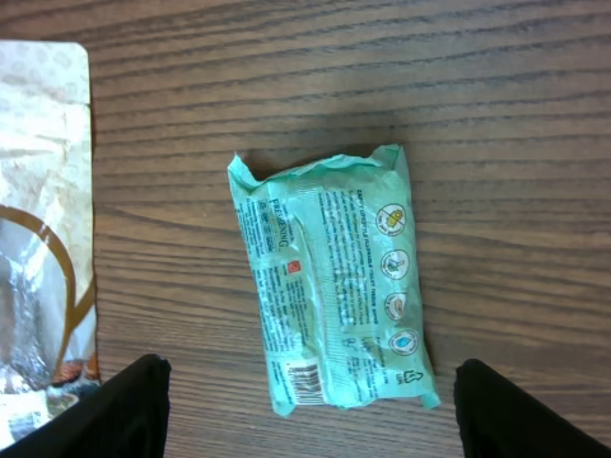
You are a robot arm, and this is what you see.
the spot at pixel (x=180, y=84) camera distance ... 0.19 m.
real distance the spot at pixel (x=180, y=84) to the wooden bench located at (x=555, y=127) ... 0.16 m.
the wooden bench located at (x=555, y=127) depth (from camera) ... 0.17 m.
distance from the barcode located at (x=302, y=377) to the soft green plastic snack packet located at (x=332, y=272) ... 0.05 m.
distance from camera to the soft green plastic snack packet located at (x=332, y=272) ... 0.17 m.
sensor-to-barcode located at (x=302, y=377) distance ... 0.18 m.
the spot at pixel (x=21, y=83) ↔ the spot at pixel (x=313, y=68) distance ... 0.13 m.
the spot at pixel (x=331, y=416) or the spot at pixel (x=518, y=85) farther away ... The spot at pixel (x=331, y=416).
